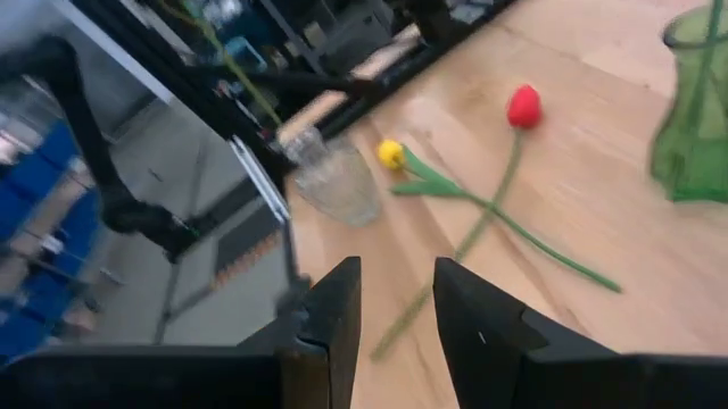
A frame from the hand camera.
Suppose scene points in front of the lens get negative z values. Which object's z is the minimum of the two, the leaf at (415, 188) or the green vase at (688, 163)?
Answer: The leaf.
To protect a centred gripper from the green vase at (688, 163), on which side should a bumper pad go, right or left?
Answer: Right.
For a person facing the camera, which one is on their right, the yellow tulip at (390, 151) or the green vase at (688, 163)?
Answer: The yellow tulip.
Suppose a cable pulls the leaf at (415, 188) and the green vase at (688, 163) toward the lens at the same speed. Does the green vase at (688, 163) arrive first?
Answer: Yes.
